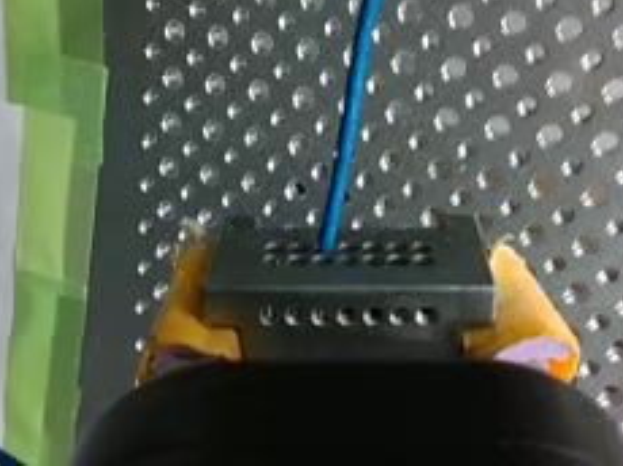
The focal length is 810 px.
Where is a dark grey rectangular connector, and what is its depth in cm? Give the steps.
Position in the image: (380, 299)
Edge pixels: (207, 288), (491, 288)
Size in pixels = 491 - 207 = 284 px
True size: about 4.0 cm
Distance = focal length * true size / size in pixels = 810 * 4.0 / 284 = 11.4 cm
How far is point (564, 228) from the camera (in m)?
0.32
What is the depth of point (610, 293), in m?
0.32
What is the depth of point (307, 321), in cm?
11.6
